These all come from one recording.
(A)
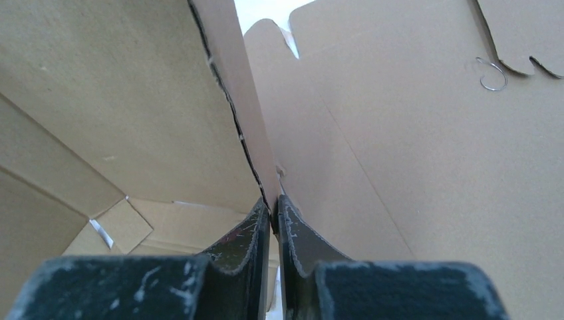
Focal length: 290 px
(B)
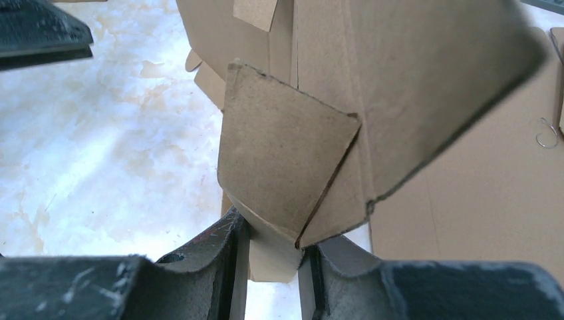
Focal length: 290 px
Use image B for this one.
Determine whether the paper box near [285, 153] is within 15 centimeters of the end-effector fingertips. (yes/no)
Yes

